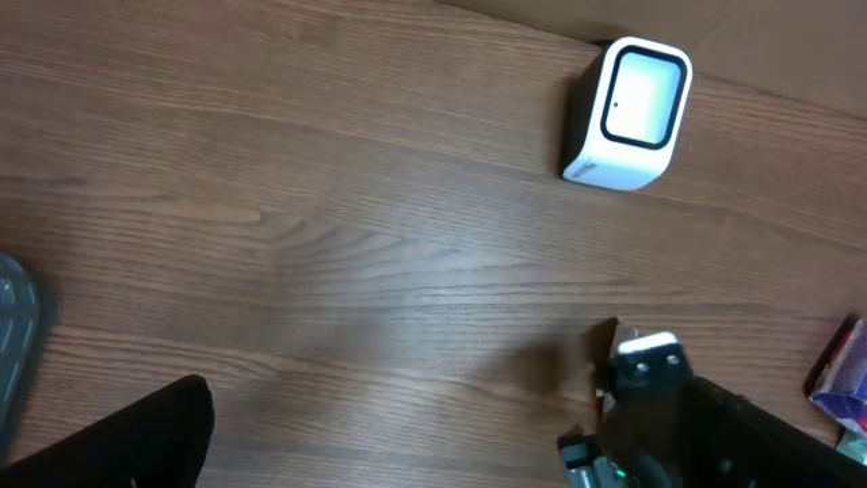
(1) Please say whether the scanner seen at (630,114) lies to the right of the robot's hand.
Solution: yes
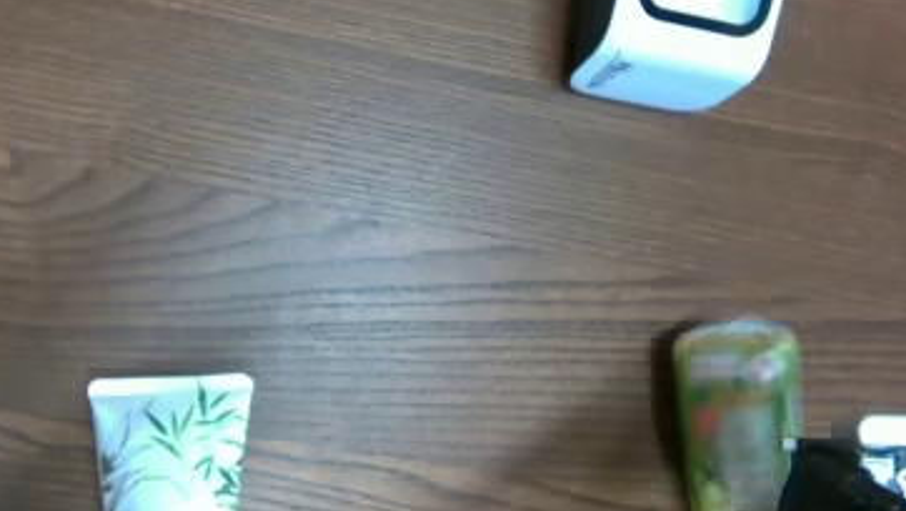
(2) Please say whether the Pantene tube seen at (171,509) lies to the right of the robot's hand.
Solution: no
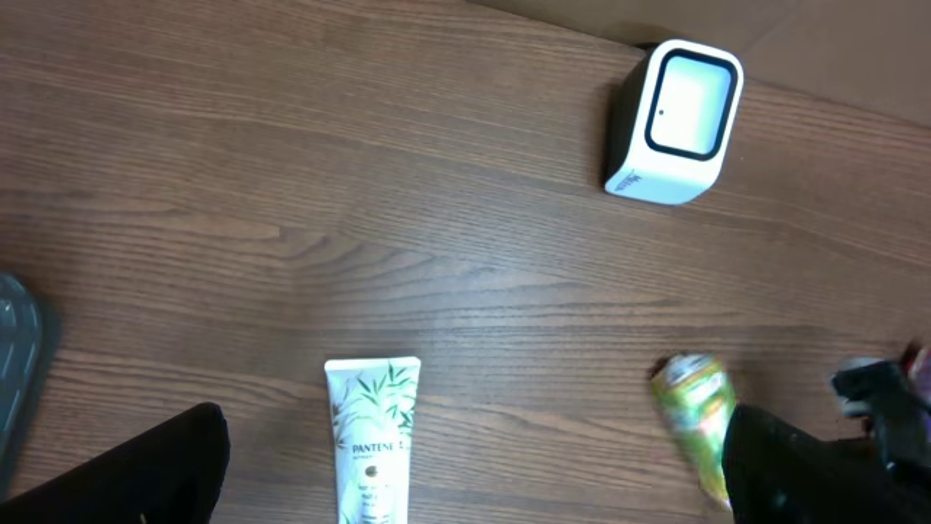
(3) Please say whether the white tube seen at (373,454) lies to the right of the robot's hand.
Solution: no
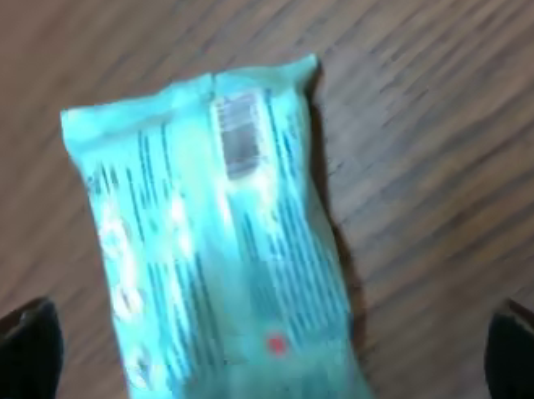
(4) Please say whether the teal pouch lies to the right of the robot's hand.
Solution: no
